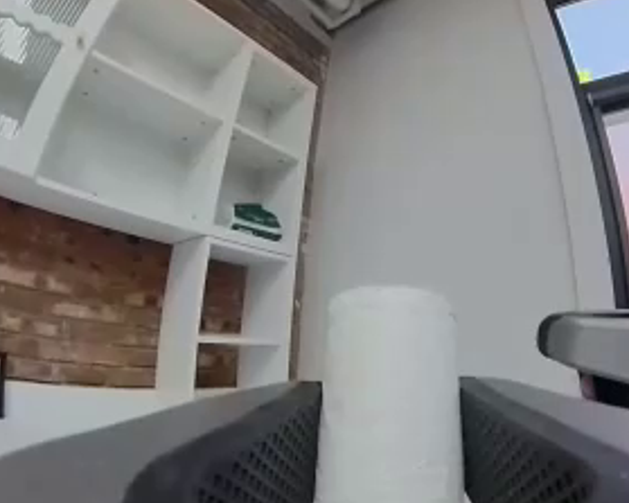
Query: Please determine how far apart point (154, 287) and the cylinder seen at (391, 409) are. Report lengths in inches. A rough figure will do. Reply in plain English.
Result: From point (154, 287) to the cylinder seen at (391, 409) it is 46 in.
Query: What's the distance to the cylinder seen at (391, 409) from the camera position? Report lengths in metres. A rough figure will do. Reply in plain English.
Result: The cylinder seen at (391, 409) is at a depth of 0.09 m.
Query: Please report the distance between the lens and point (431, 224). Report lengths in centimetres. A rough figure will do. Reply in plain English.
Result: The camera sees point (431, 224) at a depth of 114 cm.
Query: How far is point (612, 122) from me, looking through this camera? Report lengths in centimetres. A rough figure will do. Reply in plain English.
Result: Point (612, 122) sits 96 cm from the camera.
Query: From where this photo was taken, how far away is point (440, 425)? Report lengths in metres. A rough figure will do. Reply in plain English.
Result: The distance from the camera to point (440, 425) is 0.09 m.
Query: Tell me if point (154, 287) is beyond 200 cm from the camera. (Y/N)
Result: N
